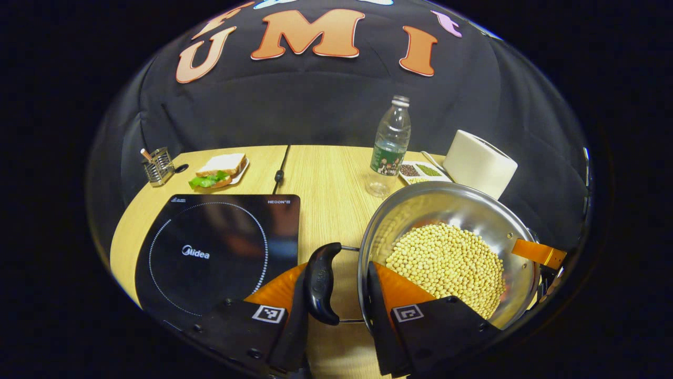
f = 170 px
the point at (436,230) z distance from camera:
0.207 m
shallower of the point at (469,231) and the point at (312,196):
The point at (469,231)
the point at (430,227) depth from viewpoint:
0.211 m
